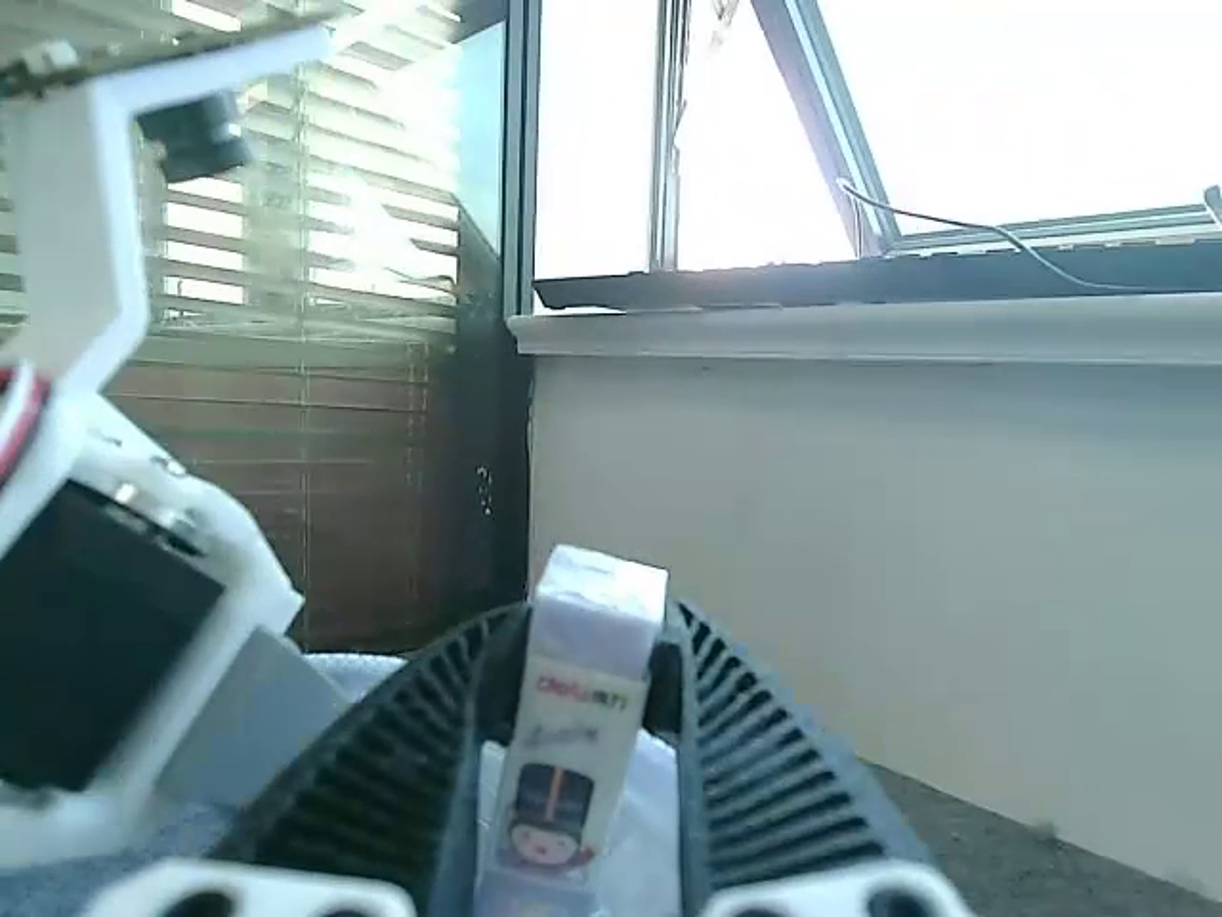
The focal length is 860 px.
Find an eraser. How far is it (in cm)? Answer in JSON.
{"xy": [575, 726], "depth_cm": 12.2}
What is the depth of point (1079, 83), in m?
0.83
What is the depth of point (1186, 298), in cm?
35.6
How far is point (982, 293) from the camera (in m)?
0.42
